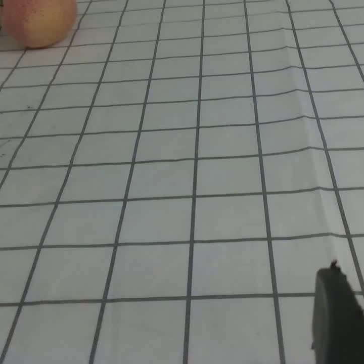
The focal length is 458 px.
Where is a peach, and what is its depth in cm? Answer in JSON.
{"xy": [40, 19], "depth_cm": 46.5}
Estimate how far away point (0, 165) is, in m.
0.361
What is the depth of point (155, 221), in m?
0.296
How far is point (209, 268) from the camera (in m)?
0.264
